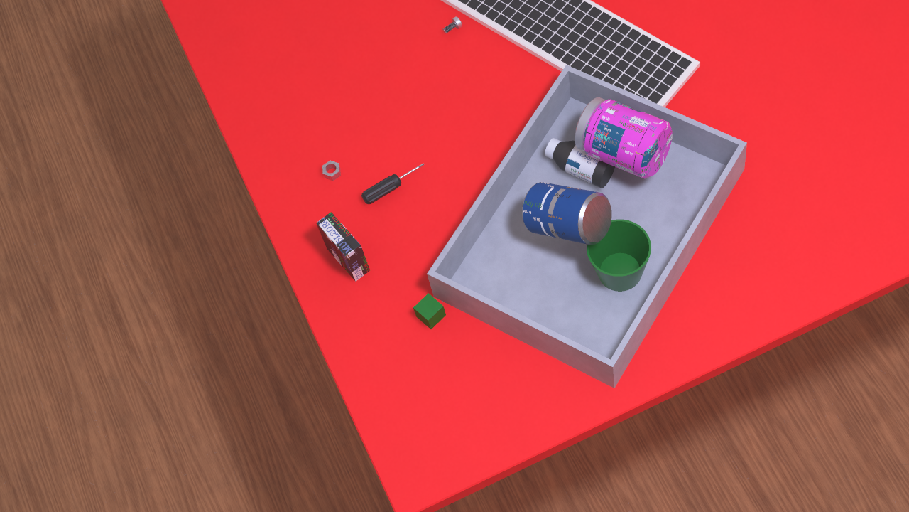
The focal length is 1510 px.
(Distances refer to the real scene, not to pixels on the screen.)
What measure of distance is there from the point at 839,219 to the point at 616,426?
0.815 metres

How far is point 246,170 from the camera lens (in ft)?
7.710

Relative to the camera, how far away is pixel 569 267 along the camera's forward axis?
220.1 cm

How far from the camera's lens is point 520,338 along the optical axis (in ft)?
7.061

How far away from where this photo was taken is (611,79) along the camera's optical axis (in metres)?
2.326

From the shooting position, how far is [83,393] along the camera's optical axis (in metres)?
3.034

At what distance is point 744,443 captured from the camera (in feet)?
9.252

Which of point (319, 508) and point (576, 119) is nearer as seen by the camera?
point (576, 119)

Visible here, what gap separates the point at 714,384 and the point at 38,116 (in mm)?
1603

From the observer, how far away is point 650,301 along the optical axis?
2081 mm

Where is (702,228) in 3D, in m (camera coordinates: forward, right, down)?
(2.166, 0.356, -0.039)

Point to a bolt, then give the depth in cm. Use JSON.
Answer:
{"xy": [453, 25], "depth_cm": 241.5}

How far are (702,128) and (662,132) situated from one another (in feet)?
0.275

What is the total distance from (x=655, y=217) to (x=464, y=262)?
29.0 cm

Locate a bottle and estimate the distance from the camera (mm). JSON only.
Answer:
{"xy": [579, 163], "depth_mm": 2230}

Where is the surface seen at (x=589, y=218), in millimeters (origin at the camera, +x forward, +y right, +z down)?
(2082, 187, -51)

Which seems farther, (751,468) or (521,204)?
(751,468)

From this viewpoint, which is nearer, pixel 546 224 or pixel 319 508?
pixel 546 224

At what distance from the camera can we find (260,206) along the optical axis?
2.316 meters
